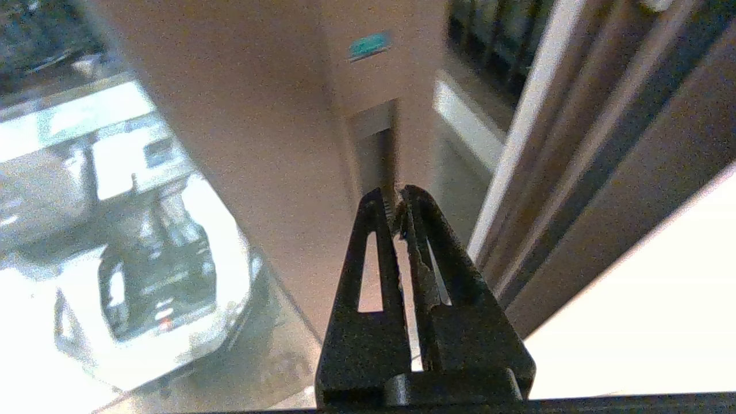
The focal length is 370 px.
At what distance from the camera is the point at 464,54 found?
1.084 m

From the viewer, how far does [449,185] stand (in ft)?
3.823

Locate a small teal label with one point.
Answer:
(368, 45)
